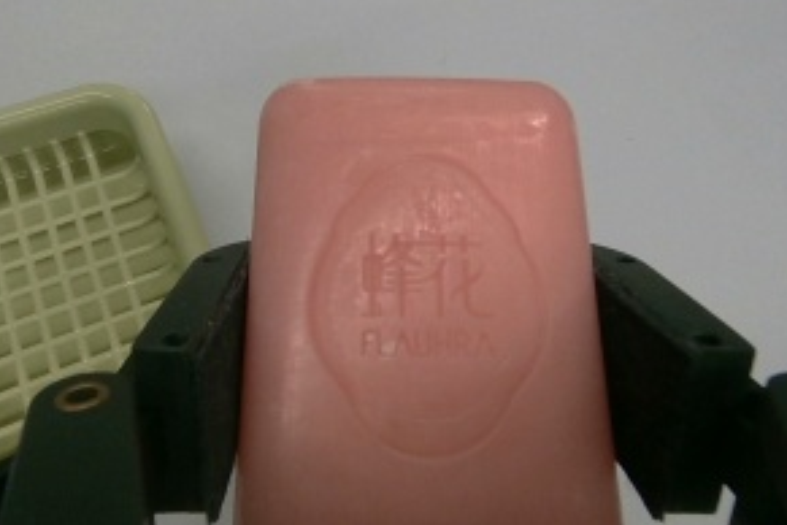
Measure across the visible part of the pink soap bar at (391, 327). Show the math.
Actual span: about 4.7 cm
Opposite edges: (247, 327), (596, 327)
Span in pixels = 596 - 247 = 349 px
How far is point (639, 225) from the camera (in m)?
0.216
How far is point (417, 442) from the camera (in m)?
0.071
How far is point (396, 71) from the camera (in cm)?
24.0
